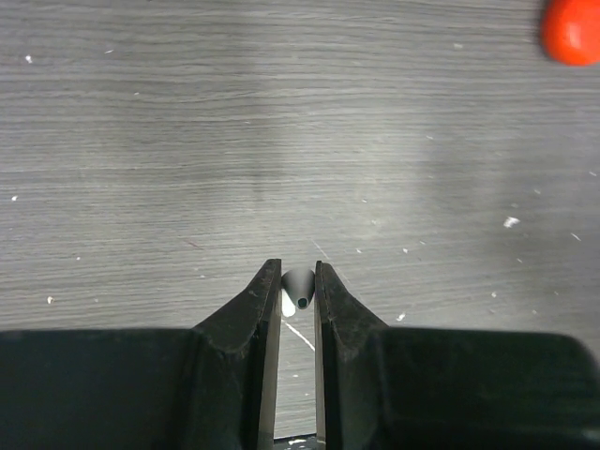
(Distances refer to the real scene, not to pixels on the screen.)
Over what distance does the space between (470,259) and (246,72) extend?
203 mm

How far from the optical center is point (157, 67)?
185mm

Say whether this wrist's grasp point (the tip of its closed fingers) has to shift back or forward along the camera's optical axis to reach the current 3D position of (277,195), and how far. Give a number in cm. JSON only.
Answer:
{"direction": "forward", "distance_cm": 7.4}

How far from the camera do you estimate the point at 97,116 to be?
188 millimetres

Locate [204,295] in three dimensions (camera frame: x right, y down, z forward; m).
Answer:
(-0.062, 0.045, 0.240)

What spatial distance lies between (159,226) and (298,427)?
0.677 ft

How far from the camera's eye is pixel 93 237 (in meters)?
0.212

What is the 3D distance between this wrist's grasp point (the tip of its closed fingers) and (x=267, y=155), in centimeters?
8.8

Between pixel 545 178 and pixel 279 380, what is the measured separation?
0.243m

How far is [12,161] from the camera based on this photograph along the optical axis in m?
0.188

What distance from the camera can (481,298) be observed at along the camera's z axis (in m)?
0.289

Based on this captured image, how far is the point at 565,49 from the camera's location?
0.207m

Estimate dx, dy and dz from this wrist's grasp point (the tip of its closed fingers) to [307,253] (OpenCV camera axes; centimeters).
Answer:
(0.7, 0.1, 9.3)

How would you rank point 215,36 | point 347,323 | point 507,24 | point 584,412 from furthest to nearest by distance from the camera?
point 507,24 → point 215,36 → point 347,323 → point 584,412

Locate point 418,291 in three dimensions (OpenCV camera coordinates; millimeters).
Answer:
(88, 48, 273)

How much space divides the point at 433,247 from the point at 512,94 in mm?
110

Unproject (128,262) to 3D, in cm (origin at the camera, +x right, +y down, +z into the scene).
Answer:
(-10.4, 2.2, 22.1)

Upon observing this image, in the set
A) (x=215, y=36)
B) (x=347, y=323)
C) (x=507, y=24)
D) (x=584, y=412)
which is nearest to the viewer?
(x=584, y=412)

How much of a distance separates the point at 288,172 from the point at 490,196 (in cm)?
14.4

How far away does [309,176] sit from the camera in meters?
0.223

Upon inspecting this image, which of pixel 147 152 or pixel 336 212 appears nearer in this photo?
pixel 147 152

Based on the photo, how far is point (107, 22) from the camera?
17.4 cm

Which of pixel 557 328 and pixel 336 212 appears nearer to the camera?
pixel 336 212

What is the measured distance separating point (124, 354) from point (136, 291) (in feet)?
0.712

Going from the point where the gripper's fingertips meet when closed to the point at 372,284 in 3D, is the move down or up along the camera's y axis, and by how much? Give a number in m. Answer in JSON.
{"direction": "down", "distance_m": 0.025}

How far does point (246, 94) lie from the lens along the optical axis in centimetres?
19.8

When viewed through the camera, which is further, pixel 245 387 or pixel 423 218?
pixel 423 218
